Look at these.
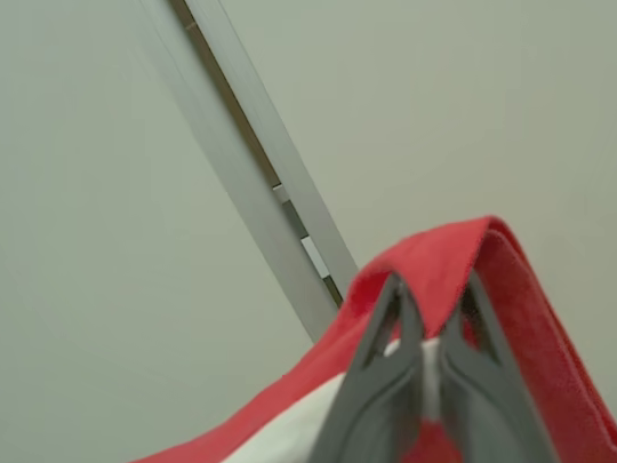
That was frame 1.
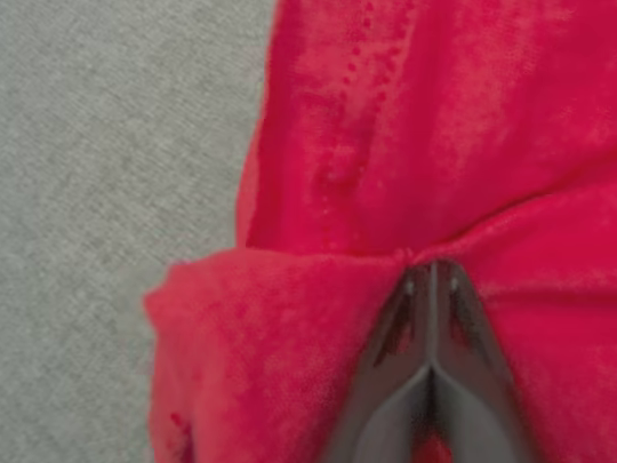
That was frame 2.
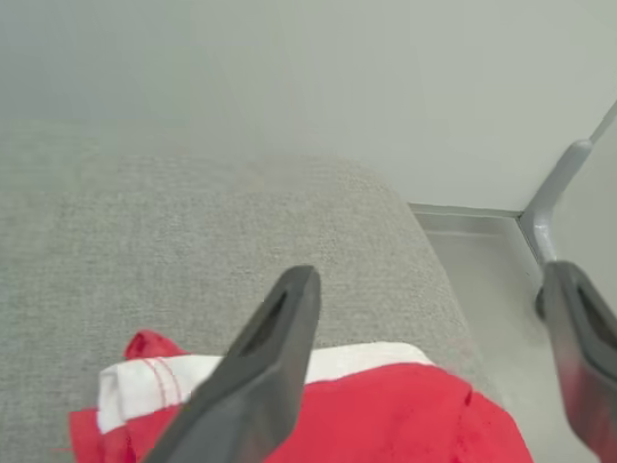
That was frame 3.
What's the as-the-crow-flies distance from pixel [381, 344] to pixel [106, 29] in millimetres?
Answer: 486mm.
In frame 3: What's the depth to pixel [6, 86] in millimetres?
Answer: 639mm.
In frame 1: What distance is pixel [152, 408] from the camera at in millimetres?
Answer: 686mm.
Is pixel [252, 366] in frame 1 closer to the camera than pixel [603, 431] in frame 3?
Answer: No.
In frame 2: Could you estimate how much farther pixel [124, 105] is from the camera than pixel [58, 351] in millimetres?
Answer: 23mm.
